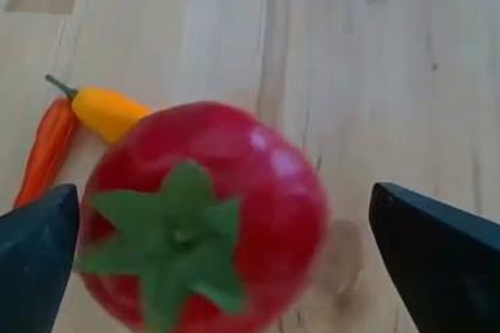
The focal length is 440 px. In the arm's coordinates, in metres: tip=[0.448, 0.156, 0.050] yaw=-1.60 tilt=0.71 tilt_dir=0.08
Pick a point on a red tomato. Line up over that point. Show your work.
Red tomato: pixel (211, 133)
Going straight down, the gripper lands at: (233, 203)
Offset right in the picture ≈ -0.004 m
Offset up in the picture ≈ 0.014 m
Picture right, in the arm's axes = (cos(yaw), sin(yaw)) = (cos(-1.60), sin(-1.60)) = (-0.029, -1.000)
Picture up, in the arm's axes = (-sin(yaw), cos(yaw)) = (1.000, -0.029)
Move = offset right × picture right + offset up × picture up = -0.004 × (-0.029, -1.000) + 0.014 × (1.000, -0.029) = (0.014, 0.004) m
Target = tip + move = (0.448, 0.156) + (0.014, 0.004) = (0.462, 0.160) m
Distance to move = √(0.014² + 0.004²) = 0.015 m
Lined up to begin with (within 0.02 m)? 0.015 < 0.02, so yes
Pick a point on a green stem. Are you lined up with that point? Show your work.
Green stem: pixel (53, 80)
Going straight down, the gripper lands at: (233, 203)
Offset right in the picture ≈ -0.072 m
Offset up in the picture ≈ 0.060 m
Picture right, in the arm's axes = (cos(yaw), sin(yaw)) = (cos(-1.60), sin(-1.60)) = (-0.029, -1.000)
Picture up, in the arm's axes = (-sin(yaw), cos(yaw)) = (1.000, -0.029)
Move = offset right × picture right + offset up × picture up = -0.072 × (-0.029, -1.000) + 0.060 × (1.000, -0.029) = (0.062, 0.070) m
Target = tip + move = (0.448, 0.156) + (0.062, 0.070) = (0.510, 0.226) m
Distance to move = √(0.062² + 0.070²) = 0.094 m
Lined up (within 0.02 m)? 0.094 ≥ 0.02, so no
